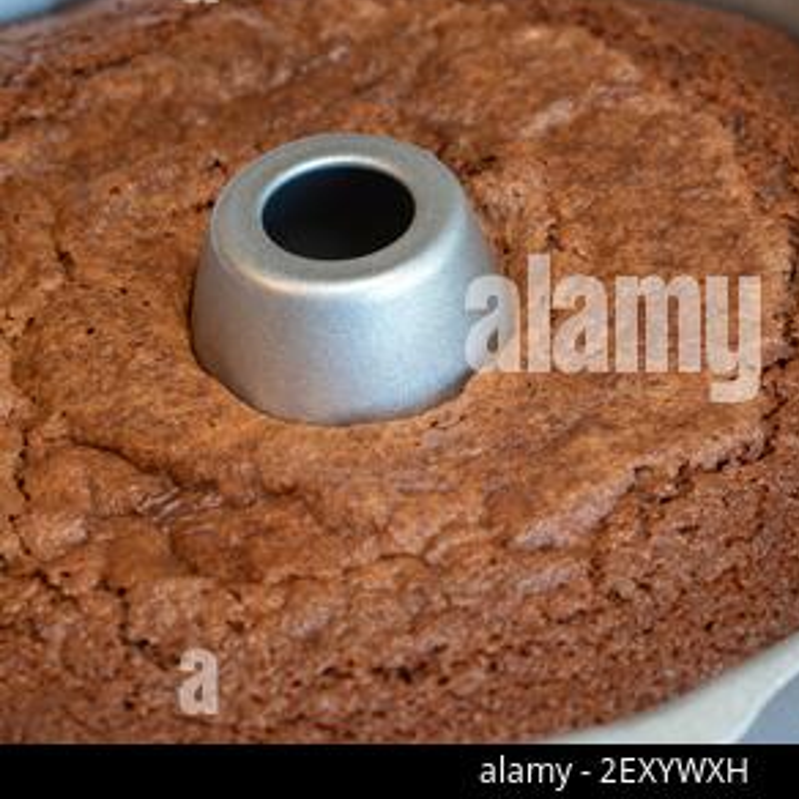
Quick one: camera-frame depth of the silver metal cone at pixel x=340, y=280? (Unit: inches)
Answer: 24.1 in
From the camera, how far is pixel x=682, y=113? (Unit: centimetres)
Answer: 68.2 cm
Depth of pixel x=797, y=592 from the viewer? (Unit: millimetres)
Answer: 614 mm
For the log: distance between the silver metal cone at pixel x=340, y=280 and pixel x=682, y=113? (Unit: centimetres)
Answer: 10.6 cm
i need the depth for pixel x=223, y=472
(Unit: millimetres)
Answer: 615 mm
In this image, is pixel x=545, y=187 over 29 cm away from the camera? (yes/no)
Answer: Yes
